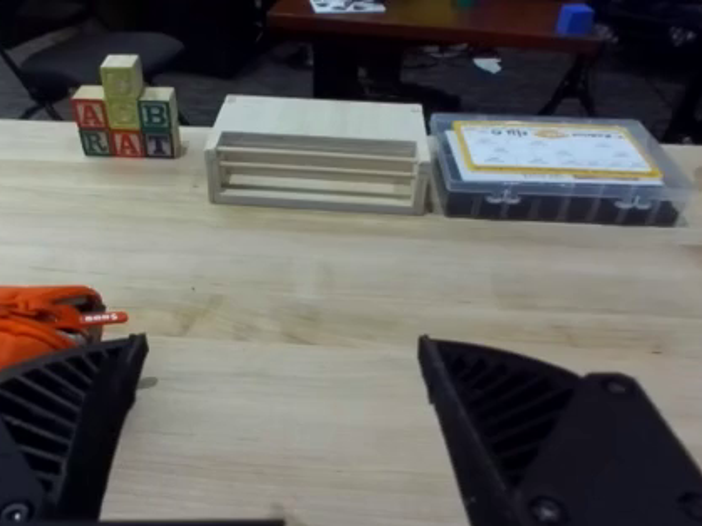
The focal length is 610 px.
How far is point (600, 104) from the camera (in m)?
2.438
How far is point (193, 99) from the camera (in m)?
3.026
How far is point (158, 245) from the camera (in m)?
0.489
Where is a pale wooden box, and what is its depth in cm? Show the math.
Pixel: (305, 153)
Edges: (207, 148), (429, 160)
Apparent size = sqrt((429 - 207)**2 + (160 - 148)**2) = 222 px
True size ~ 18.2 cm
Distance from the camera = focal length * true size / apparent size = 610 * 18.2 / 222 = 50.0 cm
